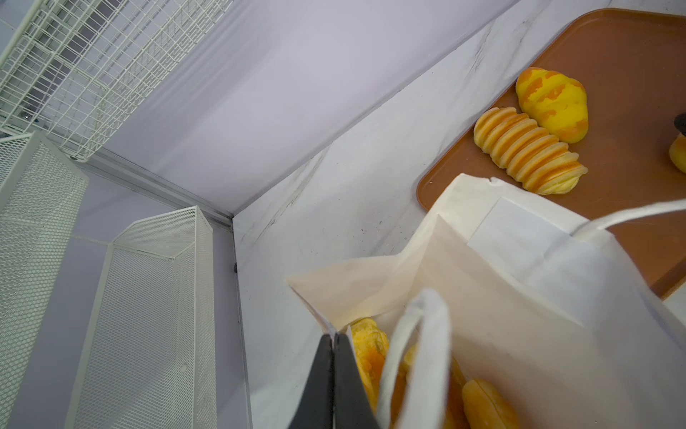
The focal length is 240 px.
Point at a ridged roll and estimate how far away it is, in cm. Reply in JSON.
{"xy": [539, 161], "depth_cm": 29.5}
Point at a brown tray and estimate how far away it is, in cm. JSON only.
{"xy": [620, 49], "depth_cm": 33.4}
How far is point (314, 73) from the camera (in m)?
0.455
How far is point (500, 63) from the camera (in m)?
0.419
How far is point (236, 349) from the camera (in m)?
0.459
